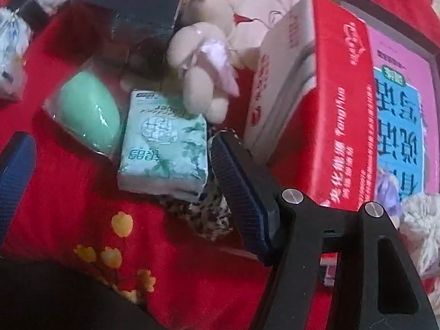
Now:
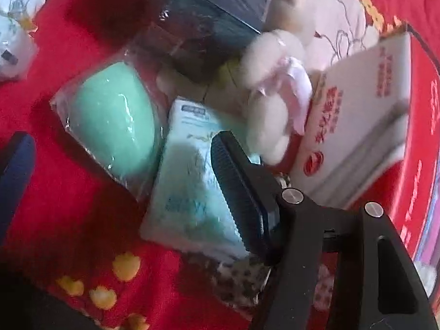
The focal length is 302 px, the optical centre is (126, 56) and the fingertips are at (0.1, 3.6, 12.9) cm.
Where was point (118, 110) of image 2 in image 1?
[89, 103]
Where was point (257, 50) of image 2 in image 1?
[177, 41]
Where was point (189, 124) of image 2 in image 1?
[142, 104]
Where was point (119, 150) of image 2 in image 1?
[94, 130]
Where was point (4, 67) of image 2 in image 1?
[4, 84]
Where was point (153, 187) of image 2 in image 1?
[121, 151]
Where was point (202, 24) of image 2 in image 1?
[136, 33]
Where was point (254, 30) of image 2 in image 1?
[172, 28]
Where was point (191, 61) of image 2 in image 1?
[140, 62]
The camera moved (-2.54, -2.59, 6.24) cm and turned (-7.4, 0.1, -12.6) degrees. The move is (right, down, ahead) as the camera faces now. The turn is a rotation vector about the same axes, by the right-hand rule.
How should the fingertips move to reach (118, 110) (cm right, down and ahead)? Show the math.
In image 1: (89, 103)
Lens distortion: small
Corrected for the turn = (89, 103) rotated by (7.4, -0.1, 12.6) degrees = (84, 55)
Disparity in y = 55 − 110 = -55 px
Pixels from centre = 55 − 56 = -1 px
Depth = (focal length × move down − pixels from centre × move ahead) / disparity = (302 × (-2.59) − (-1) × 6.24) / (-55) = (-782.18 − (-6.24)) / (-55) = -775.94 / (-55) = 14.1 cm
Right of the camera = (x − centre x) × depth / focal length = (118 − 126) × 14.1 / 302 = -0.4 cm
Down from the camera = (y − centre y) × depth / focal length = (110 − 56) × 14.1 / 302 = 2.5 cm
Offset = (right, down, depth) − fingertips = (-0.4, 2.5, 14.1) − (0.1, 3.6, 12.9) = (-0.5, -1.1, 1.2) cm
If I closed now, would that point be between the fingertips? maybe
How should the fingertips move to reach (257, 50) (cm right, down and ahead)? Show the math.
In image 1: (177, 41)
Lens distortion: too large to triangulate
Depth by eye ≈ 13.6 cm
Right of the camera ≈ 6.3 cm
Down from the camera ≈ -0.3 cm
Offset = (right, down, depth) − fingertips = (6.3, -0.3, 13.6) − (0.1, 3.6, 12.9) = (6.2, -3.9, 0.7) cm
If I closed now, would that point be between the fingertips? no
